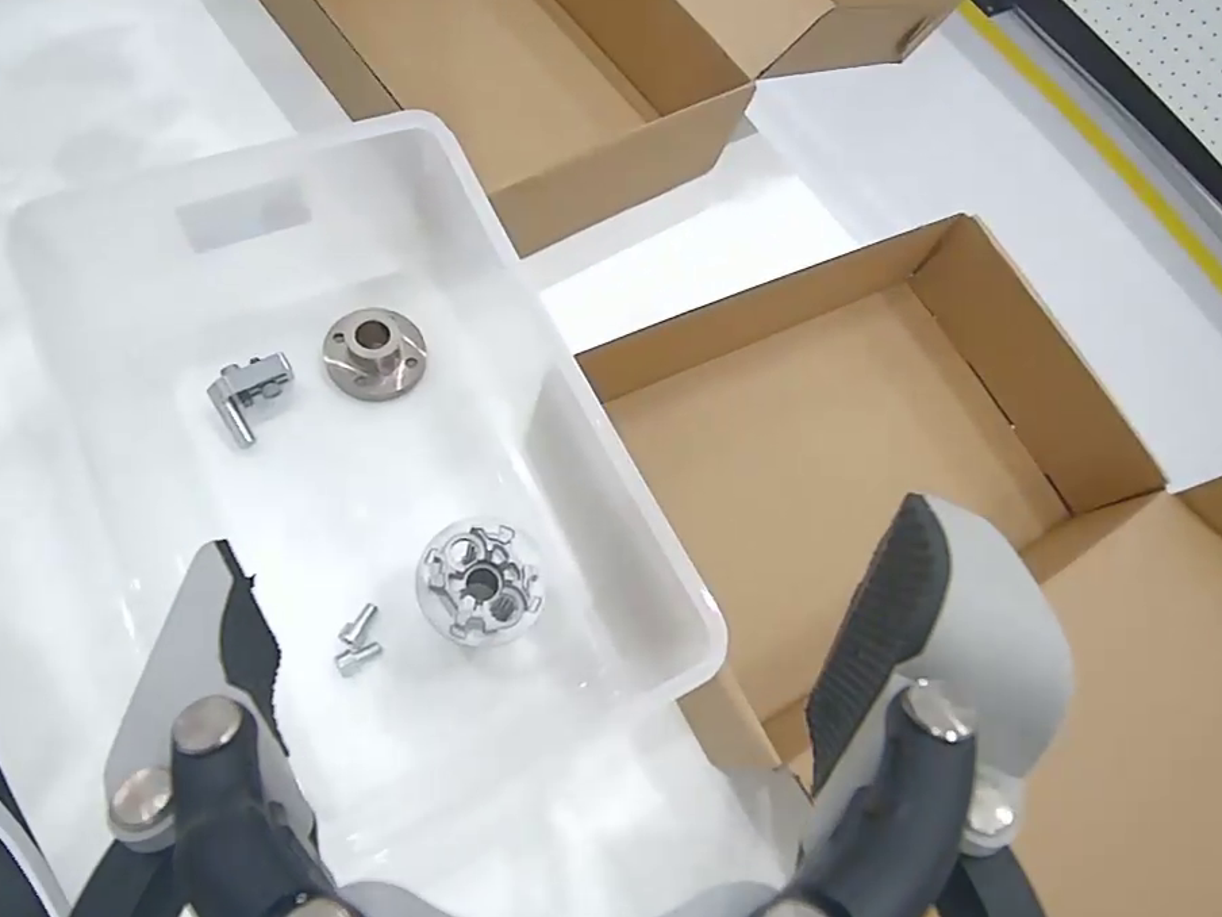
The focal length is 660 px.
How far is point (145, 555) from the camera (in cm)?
30.9
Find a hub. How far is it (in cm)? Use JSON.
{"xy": [375, 357], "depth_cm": 34.7}
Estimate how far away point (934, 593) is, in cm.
8.5
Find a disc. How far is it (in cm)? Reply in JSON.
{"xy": [481, 586], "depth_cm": 30.2}
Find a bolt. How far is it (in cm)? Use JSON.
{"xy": [358, 625], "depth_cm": 31.7}
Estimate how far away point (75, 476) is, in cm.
31.3
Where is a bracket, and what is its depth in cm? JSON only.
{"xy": [245, 394], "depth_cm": 33.7}
